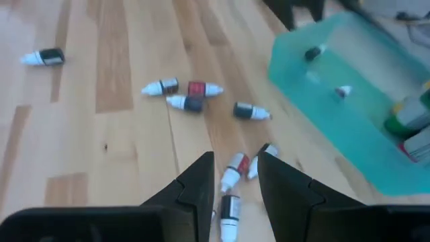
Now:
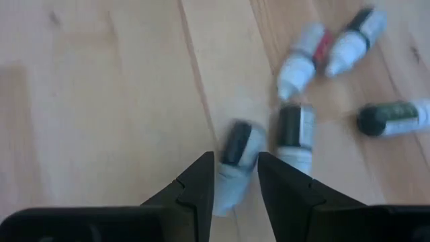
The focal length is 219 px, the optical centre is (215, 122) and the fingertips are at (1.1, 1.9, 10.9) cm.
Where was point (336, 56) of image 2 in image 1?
[251, 168]
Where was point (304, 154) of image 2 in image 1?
[233, 222]
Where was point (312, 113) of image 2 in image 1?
[238, 200]
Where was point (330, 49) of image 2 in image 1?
[249, 165]
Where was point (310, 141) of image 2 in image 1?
[237, 215]
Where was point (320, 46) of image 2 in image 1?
[241, 164]
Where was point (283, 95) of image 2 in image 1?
[223, 190]
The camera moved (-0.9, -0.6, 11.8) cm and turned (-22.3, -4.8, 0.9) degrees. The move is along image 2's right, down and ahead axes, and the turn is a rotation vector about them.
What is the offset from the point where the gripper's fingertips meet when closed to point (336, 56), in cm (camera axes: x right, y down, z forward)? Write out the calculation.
In image 1: (251, 168)
Lens distortion: small
Corrected for the turn = (251, 168) rotated by (22.3, 4.8, -0.9) degrees = (270, 81)
Parallax in x = 270 − 336 = -66 px
Pixels from centre = 270 − 215 = 55 px
Depth = (focal length × move right − pixels from centre × move ahead) ÷ parallax = (219 × (-0.9) − 55 × 11.8) ÷ (-66) = (-197.1 − 649) ÷ (-66) = -846.1 ÷ (-66) = 12.8 cm
Right of the camera = (x − centre x) × depth ÷ focal length = (336 − 215) × 12.8 ÷ 219 = 7.1 cm
Down from the camera = (y − centre y) × depth ÷ focal length = (56 − 122) × 12.8 ÷ 219 = -3.9 cm
Offset = (right, down, depth) − fingertips = (7.1, -3.9, 12.8) − (1.1, 1.9, 10.9) = (6.0, -5.8, 1.9) cm
Is that point where the fingertips would close? no
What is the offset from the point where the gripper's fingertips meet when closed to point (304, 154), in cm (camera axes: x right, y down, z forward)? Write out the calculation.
In image 1: (233, 222)
Lens distortion: small
Corrected for the turn = (233, 222) rotated by (22.3, 4.8, -0.9) degrees = (250, 131)
Parallax in x = 250 − 304 = -54 px
Pixels from centre = 250 − 215 = 35 px
Depth = (focal length × move right − pixels from centre × move ahead) ÷ parallax = (219 × (-0.9) − 35 × 11.8) ÷ (-54) = (-197.1 − 413) ÷ (-54) = -610.1 ÷ (-54) = 11.3 cm
Right of the camera = (x − centre x) × depth ÷ focal length = (304 − 215) × 11.3 ÷ 219 = 4.6 cm
Down from the camera = (y − centre y) × depth ÷ focal length = (154 − 122) × 11.3 ÷ 219 = 1.7 cm
Offset = (right, down, depth) − fingertips = (4.6, 1.7, 11.3) − (1.1, 1.9, 10.9) = (3.5, -0.2, 0.4) cm
Is that point where the fingertips would close? maybe
